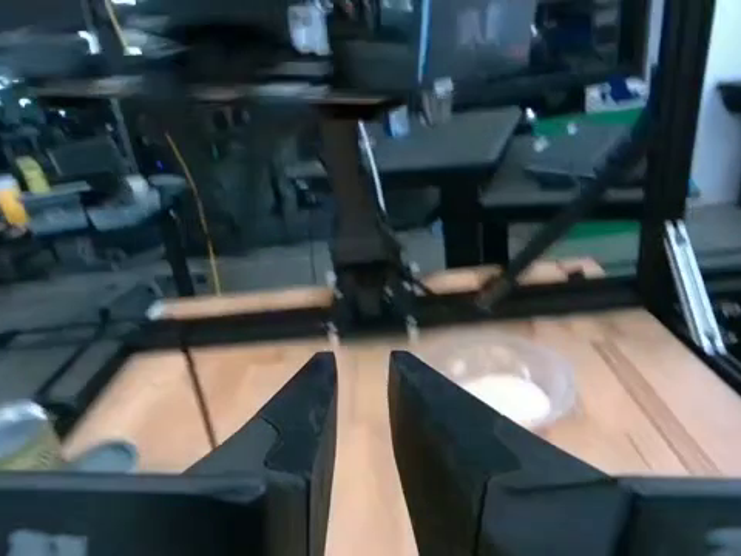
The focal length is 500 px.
Would the can seen at [8, 440] remain out ahead of the end effector after it moves 20 in forward? Write 1 for yes and 0 for no. -> 0
Lateral offset direction of the can seen at [8, 440] relative to the TCP: left or right? -> left
In the wrist cam, what up/down offset separates the end effector's pointing axis from the can seen at [8, 440]? -> down by 6.9 in
